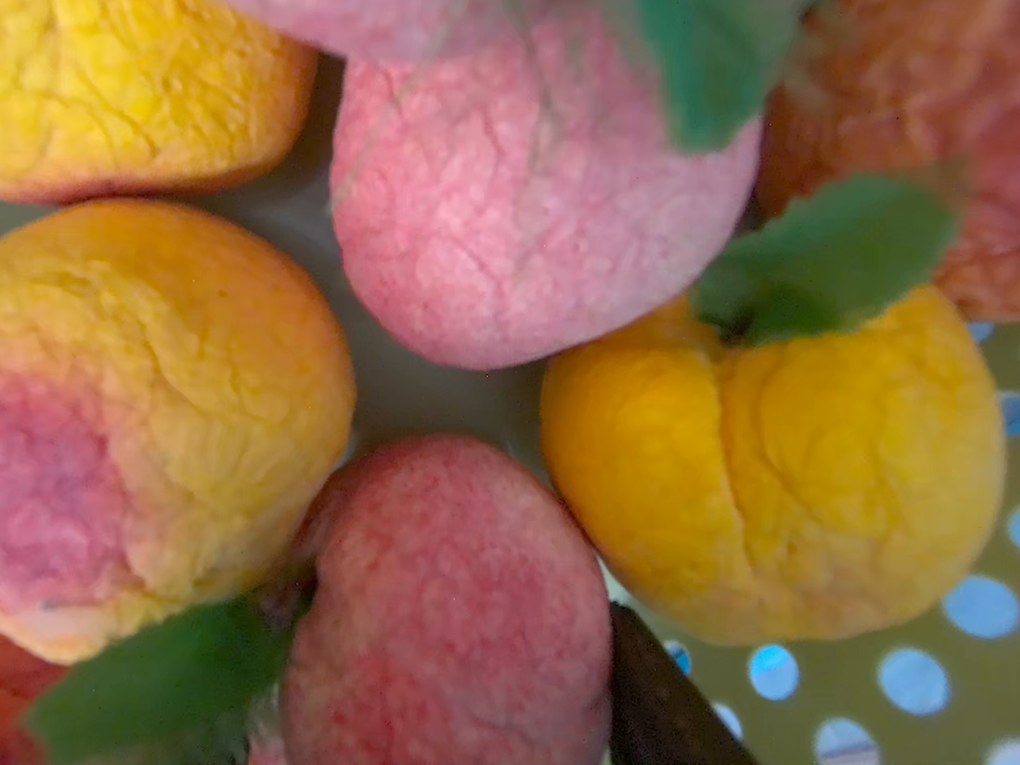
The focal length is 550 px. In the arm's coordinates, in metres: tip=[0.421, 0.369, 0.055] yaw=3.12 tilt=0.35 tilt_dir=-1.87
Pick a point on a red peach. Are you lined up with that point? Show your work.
Red peach: pixel (445, 610)
Where the gripper would land: (434, 640)
Error right in the picture ≈ -0.001 m
Error up in the picture ≈ 0.021 m
Picture right, in the arm's axes = (cos(yaw), sin(yaw)) = (cos(3.12), sin(3.12)) = (-1.000, 0.022)
Picture up, in the arm's axes = (-sin(yaw), cos(yaw)) = (-0.022, -1.000)
Move = error right × picture right + error up × picture up = -0.001 × (-1.000, 0.022) + 0.021 × (-0.022, -1.000) = (0.001, -0.021) m
Target = tip + move = (0.421, 0.369) + (0.001, -0.021) = (0.422, 0.348) m
Distance to move = √(0.001² + (-0.021)²) = 0.021 m
Lined up (within 0.02 m)? 0.021 ≥ 0.02, so no
